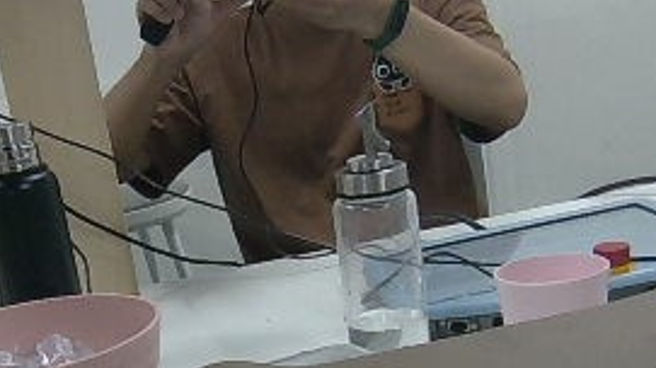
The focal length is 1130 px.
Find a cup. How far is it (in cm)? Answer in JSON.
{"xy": [541, 286], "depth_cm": 74.5}
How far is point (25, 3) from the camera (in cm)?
109.7
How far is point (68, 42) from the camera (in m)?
1.112
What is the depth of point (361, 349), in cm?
81.1
